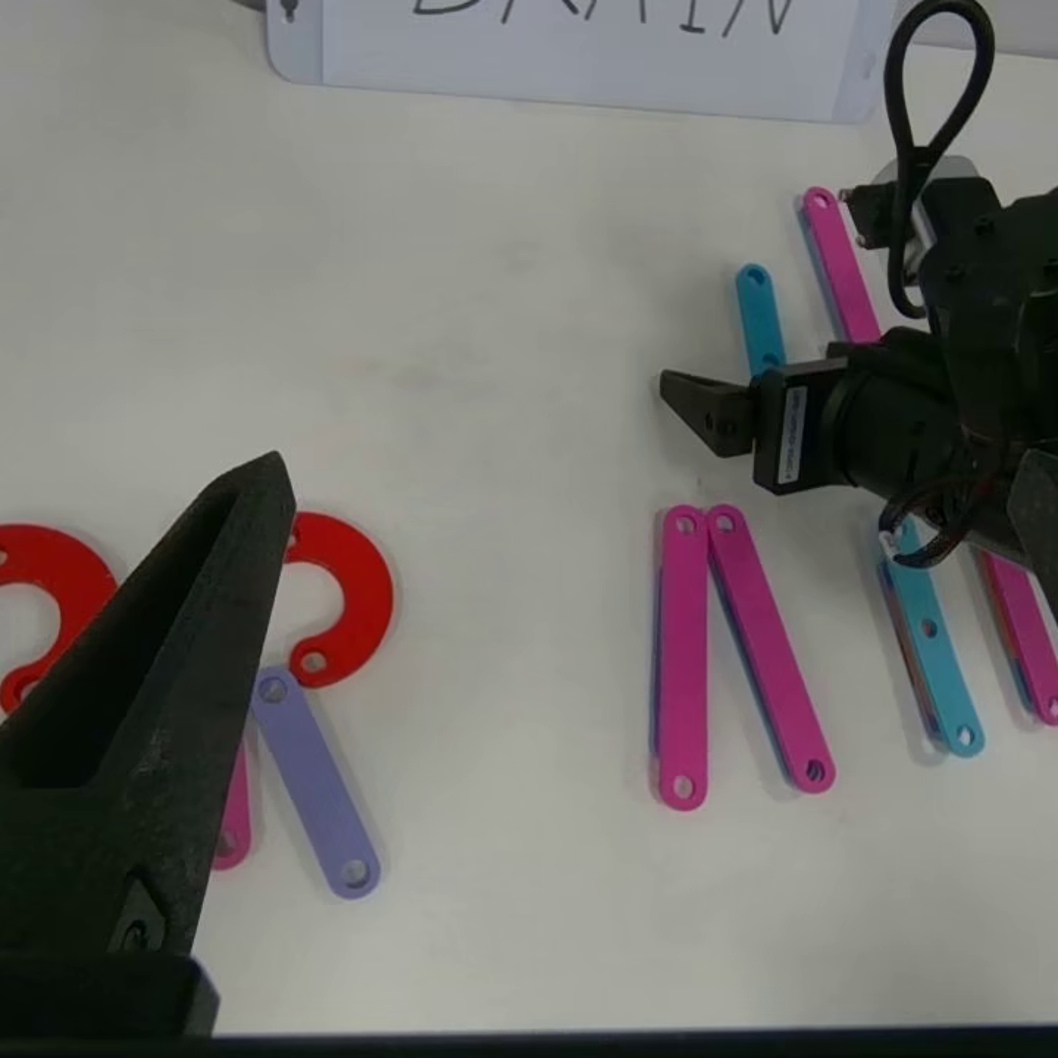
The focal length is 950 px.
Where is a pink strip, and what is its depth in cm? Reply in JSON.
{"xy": [731, 538], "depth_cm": 41.9}
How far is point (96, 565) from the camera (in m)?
0.335
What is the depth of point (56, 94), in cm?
41.0
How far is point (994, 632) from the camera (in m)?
0.460
